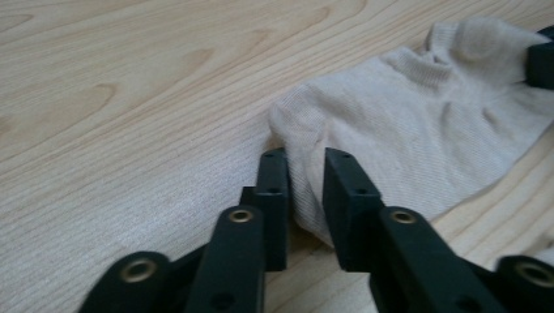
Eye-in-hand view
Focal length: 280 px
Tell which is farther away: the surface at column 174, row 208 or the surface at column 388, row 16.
the surface at column 388, row 16
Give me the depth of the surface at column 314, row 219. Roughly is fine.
around 9cm
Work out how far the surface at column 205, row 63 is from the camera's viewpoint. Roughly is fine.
around 15cm
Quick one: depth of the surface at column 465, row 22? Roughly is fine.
around 16cm
